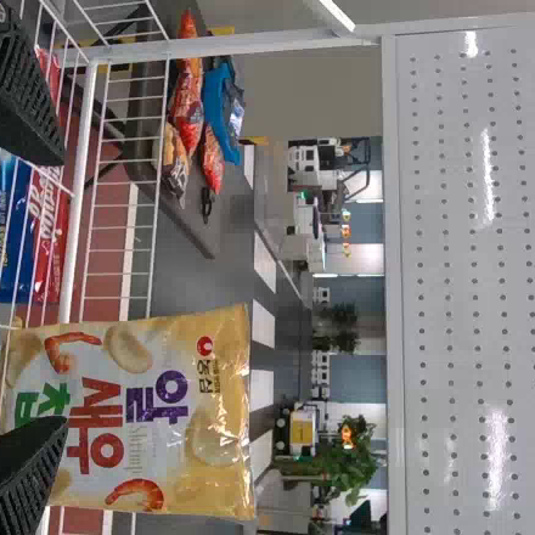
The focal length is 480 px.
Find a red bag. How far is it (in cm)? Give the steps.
Position in the image: (212, 151)
Edge pixels: (213, 131), (213, 190)
Size in the image = 190 − 131 = 59 px
Real size ≈ 19.7 cm
Depth = focal length × real size ÷ size in the image = 480 × 19.7 ÷ 59 = 160.3 cm
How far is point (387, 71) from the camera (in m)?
0.507
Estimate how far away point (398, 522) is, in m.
0.421
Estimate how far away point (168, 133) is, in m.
1.178
